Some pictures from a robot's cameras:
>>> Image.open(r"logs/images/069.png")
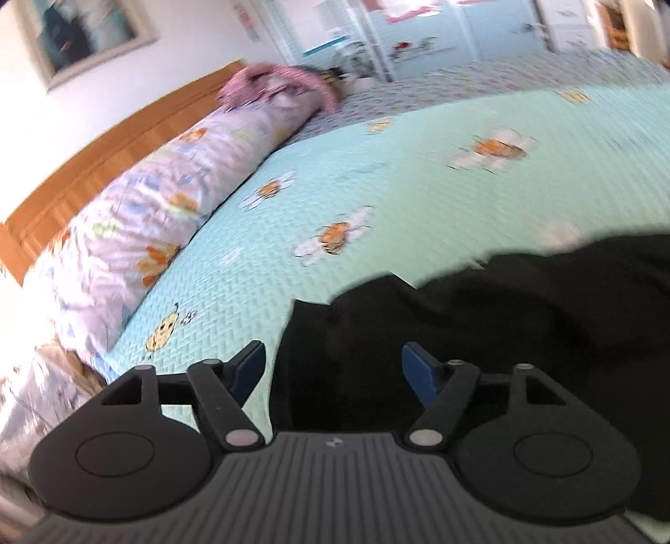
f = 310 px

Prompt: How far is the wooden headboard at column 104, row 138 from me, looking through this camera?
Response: ~943 mm

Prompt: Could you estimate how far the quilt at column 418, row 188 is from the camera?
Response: ~479 mm

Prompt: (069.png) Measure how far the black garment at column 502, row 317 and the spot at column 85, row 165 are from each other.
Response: ~1386 mm

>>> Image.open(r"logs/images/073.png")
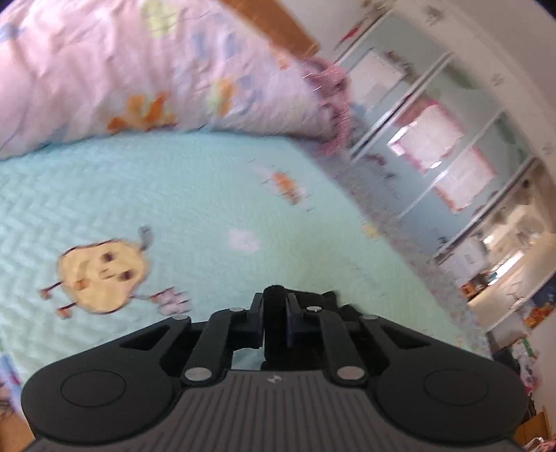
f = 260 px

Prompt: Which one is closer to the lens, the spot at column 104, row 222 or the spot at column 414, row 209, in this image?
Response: the spot at column 104, row 222

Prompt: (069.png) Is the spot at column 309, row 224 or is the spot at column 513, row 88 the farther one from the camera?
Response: the spot at column 513, row 88

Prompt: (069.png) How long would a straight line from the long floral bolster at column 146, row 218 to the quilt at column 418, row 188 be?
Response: ~660 mm

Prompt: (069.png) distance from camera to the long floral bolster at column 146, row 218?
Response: ~692 mm

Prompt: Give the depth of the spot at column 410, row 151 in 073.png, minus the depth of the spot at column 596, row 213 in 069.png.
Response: 1724 mm

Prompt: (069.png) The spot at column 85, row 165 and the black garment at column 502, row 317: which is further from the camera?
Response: the spot at column 85, row 165

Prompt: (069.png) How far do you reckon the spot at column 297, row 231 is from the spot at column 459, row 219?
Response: ~287 mm

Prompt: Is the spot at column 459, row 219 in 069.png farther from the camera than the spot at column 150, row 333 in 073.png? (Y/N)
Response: Y

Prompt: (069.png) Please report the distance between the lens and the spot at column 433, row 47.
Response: ~1754 mm

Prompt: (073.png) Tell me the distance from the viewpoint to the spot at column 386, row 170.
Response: ~2156 mm

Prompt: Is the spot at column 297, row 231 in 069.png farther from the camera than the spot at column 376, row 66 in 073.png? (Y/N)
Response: N

